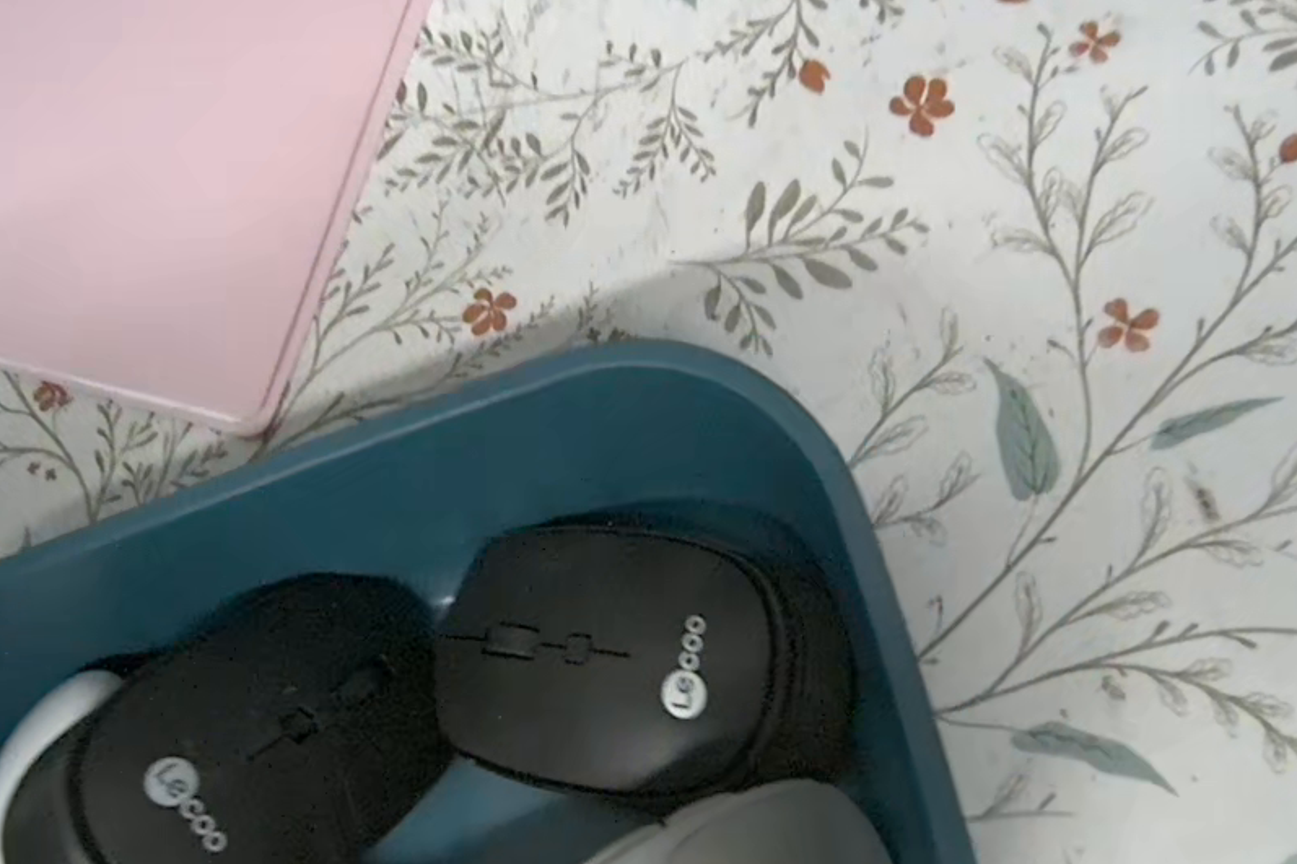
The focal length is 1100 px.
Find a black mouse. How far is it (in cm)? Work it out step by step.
Location: (643, 666)
Edge pixels: (442, 631), (852, 696)
Span in pixels = sqrt((852 - 442)^2 + (696 - 631)^2) = 415 px
Actual span: about 9.2 cm
Depth = focal length * actual span / span in pixels = 1100 * 9.2 / 415 = 24.4 cm
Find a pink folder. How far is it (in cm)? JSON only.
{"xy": [25, 137], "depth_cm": 34.5}
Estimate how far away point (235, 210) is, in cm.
32.9
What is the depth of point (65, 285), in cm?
33.3
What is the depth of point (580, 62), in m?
0.320
